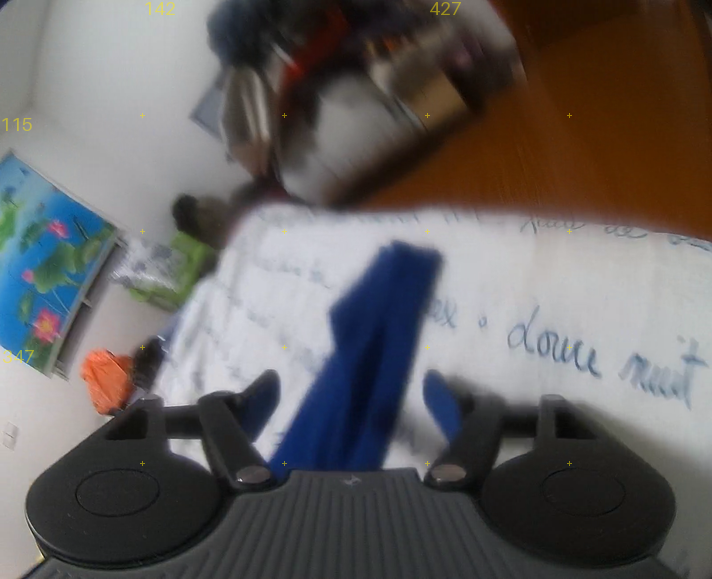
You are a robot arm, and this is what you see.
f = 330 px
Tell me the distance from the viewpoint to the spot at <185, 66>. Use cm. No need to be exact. 144 centimeters
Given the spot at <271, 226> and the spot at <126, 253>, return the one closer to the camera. the spot at <271, 226>
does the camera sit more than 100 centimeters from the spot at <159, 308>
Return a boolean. true
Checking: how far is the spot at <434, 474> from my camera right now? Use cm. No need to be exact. 6 centimeters
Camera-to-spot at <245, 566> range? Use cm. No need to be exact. 3 centimeters
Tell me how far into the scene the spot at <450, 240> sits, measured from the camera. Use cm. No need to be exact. 20 centimeters
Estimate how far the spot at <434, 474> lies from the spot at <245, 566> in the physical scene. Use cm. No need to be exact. 4 centimeters
